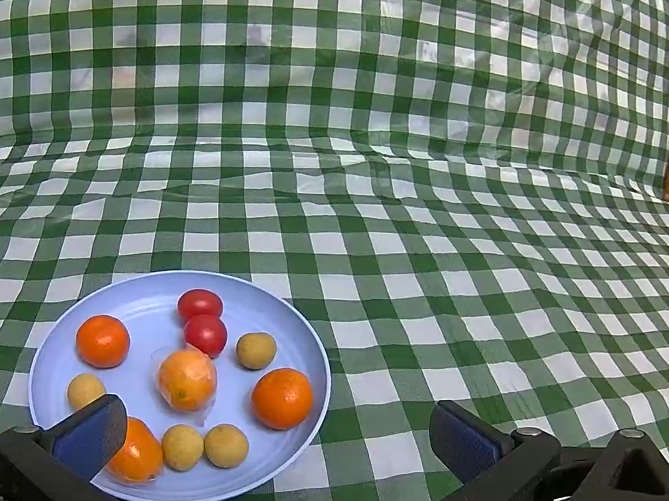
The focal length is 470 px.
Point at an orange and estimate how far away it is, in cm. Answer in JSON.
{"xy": [283, 396], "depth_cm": 27.7}
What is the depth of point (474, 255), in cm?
45.9
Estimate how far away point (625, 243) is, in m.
0.544
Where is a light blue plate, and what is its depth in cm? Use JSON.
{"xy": [142, 303], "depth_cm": 36.2}
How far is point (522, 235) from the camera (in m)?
0.519
